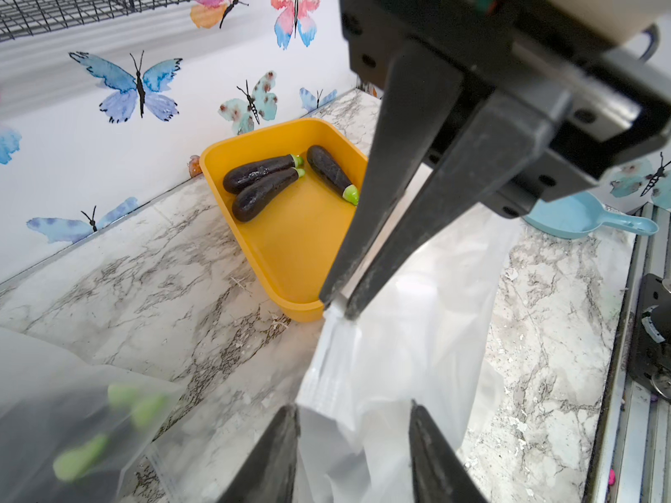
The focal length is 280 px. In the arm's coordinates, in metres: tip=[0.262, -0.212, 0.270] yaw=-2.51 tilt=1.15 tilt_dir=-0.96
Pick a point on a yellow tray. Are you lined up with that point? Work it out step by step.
Yellow tray: at (303, 244)
Spot straight below the gripper: (335, 473)
Gap right in the image ≈ -0.059 m
Gap up in the image ≈ 0.286 m
Image right, in the arm's axes = (cos(yaw), sin(yaw)) = (cos(-2.51), sin(-2.51)) = (-0.807, -0.590)
Image up, in the arm's axes = (-sin(yaw), cos(yaw)) = (0.590, -0.807)
Move = gap right × image right + gap up × image up = -0.059 × (-0.807, -0.590) + 0.286 × (0.590, -0.807) = (0.216, -0.196) m
Target = tip + move = (0.262, -0.212) + (0.216, -0.196) = (0.478, -0.408) m
Length of the move = √(0.216² + (-0.196)²) = 0.292 m
Lined up (within 0.02 m)? 0.292 ≥ 0.02, so no
